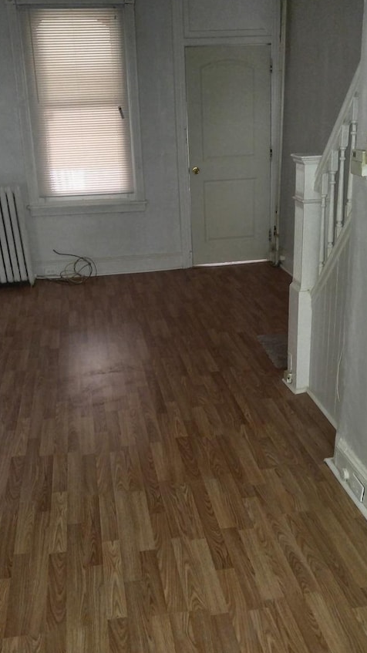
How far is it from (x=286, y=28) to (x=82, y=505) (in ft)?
16.1

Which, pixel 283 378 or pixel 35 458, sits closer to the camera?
pixel 35 458

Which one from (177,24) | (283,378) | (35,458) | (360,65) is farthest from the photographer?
(177,24)

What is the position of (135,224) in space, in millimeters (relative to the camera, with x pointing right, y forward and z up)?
(-475, 6348, 998)

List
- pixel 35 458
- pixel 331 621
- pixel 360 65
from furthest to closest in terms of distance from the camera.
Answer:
1. pixel 35 458
2. pixel 360 65
3. pixel 331 621

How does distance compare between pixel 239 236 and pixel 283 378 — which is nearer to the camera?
pixel 283 378

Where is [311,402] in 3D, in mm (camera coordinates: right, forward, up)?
(723, 3572, -429)

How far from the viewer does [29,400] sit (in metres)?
3.75

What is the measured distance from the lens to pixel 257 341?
4.50m

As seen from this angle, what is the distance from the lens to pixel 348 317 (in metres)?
2.67

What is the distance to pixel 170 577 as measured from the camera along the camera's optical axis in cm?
229

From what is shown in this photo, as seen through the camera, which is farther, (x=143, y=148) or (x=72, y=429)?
(x=143, y=148)

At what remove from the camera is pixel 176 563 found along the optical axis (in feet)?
7.75

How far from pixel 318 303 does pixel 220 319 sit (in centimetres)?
157

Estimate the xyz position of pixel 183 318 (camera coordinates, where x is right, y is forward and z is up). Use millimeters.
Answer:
(3, 5057, 65)

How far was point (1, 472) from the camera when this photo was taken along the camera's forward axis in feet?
9.94

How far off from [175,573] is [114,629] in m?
0.33

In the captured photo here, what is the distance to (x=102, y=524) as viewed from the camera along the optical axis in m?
2.61

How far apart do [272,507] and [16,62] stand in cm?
475

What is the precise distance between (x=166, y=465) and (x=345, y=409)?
89 cm

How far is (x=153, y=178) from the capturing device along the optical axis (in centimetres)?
625

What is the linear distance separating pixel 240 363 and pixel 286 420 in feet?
2.68

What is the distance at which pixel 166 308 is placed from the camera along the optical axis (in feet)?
17.4
